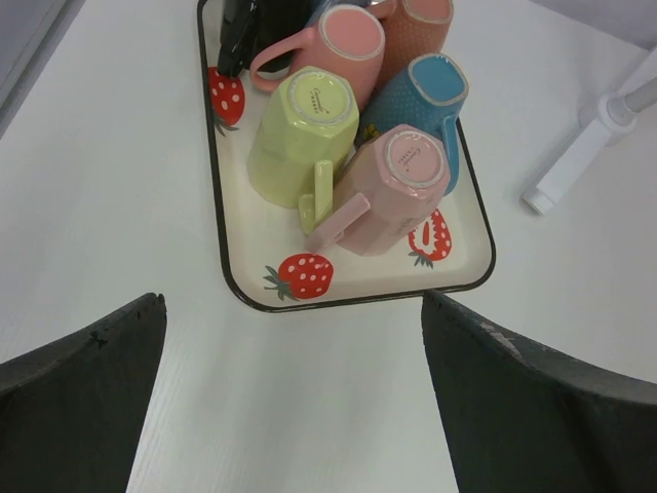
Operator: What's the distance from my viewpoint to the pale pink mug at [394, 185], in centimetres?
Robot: 32.2 centimetres.
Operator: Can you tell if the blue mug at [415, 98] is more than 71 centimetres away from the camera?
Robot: No.
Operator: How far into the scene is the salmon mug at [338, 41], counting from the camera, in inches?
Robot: 14.0 inches.
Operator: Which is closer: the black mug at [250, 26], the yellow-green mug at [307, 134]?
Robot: The yellow-green mug.
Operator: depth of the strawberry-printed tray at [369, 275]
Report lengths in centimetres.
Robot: 41.3 centimetres.
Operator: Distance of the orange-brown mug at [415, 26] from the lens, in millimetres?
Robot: 395 millimetres.
